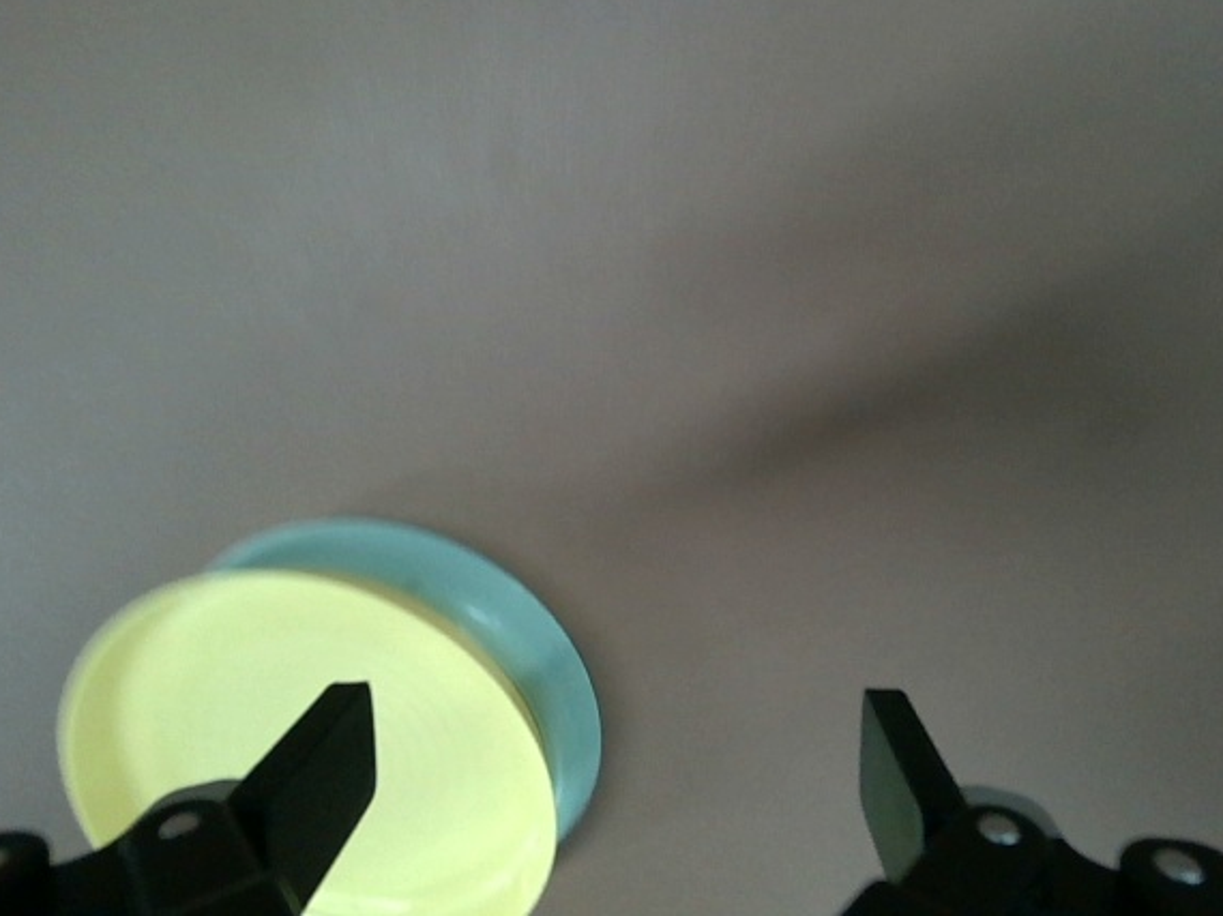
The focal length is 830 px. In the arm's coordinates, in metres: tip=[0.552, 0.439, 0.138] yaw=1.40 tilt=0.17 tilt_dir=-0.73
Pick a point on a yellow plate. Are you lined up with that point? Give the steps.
Yellow plate: pixel (192, 681)
Going straight down, the gripper lands at: (682, 471)
Error right in the image ≈ -0.188 m
Error up in the image ≈ -0.082 m
Image right, in the arm's axes = (cos(yaw), sin(yaw)) = (cos(1.40), sin(1.40)) = (0.170, 0.985)
Image up, in the arm's axes = (-sin(yaw), cos(yaw)) = (-0.985, 0.170)
Move = error right × image right + error up × image up = -0.188 × (0.170, 0.985) + (-0.082) × (-0.985, 0.170) = (0.049, -0.199) m
Goal = tip + move = (0.552, 0.439) + (0.049, -0.199) = (0.601, 0.240) m
Distance to move = √(0.049² + (-0.199)²) = 0.205 m
Lined up (within 0.02 m)? 0.205 ≥ 0.02, so no
